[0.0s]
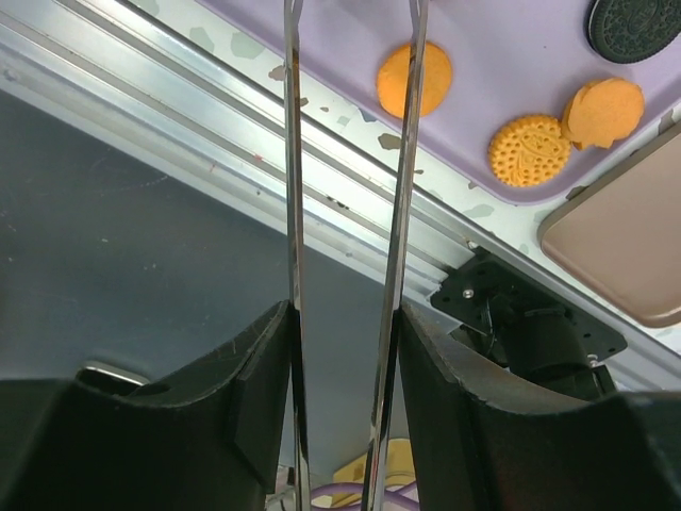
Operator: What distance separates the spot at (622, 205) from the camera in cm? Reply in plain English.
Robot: Measured from the camera, the spot at (622, 205) is 29.7 centimeters away.
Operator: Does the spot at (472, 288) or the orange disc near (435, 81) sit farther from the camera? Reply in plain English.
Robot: Of the spot at (472, 288) and the orange disc near (435, 81), the more remote from the camera is the spot at (472, 288).
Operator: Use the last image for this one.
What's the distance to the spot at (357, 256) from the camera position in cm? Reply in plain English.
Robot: The estimated depth of the spot at (357, 256) from the camera is 33.7 centimeters.
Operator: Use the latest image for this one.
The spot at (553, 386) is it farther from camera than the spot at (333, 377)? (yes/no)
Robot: No.
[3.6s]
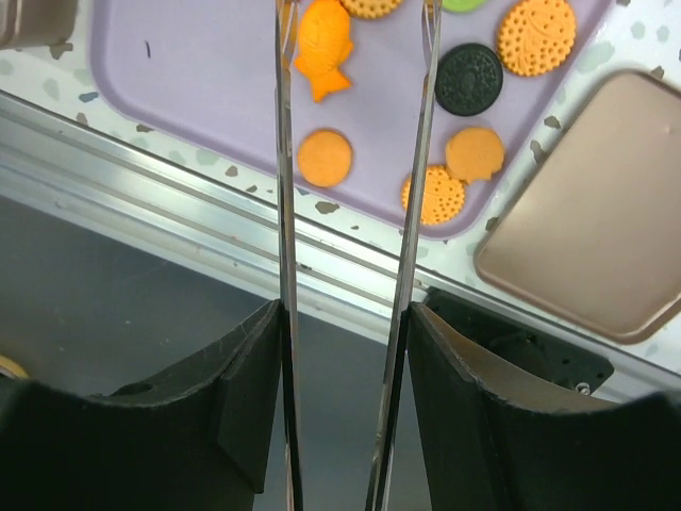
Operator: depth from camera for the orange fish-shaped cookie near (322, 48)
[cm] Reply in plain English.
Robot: The orange fish-shaped cookie near (322, 48) is at a depth of 27.1 centimeters.
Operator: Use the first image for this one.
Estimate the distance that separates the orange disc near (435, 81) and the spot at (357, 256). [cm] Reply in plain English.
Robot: Measured in 3D, the distance from the orange disc near (435, 81) to the spot at (357, 256) is 14.8 centimeters.
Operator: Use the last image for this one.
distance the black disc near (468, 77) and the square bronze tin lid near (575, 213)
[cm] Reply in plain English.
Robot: The black disc near (468, 77) and the square bronze tin lid near (575, 213) are 14.4 centimeters apart.
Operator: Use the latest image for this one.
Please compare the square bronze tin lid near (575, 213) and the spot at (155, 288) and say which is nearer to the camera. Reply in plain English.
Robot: Comparing the square bronze tin lid near (575, 213) and the spot at (155, 288), the smaller distance from the camera belongs to the square bronze tin lid near (575, 213).
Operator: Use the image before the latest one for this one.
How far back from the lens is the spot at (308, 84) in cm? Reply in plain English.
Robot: From where the picture was taken, the spot at (308, 84) is about 24.6 centimeters away.
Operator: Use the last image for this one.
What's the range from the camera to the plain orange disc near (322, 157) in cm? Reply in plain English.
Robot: The plain orange disc near (322, 157) sits 31.4 centimeters from the camera.
